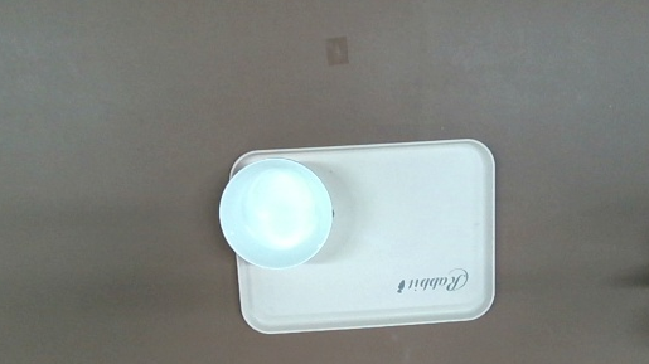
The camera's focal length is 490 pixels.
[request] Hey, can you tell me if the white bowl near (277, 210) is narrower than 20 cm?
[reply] yep
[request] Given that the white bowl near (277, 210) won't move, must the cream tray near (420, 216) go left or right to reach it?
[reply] left
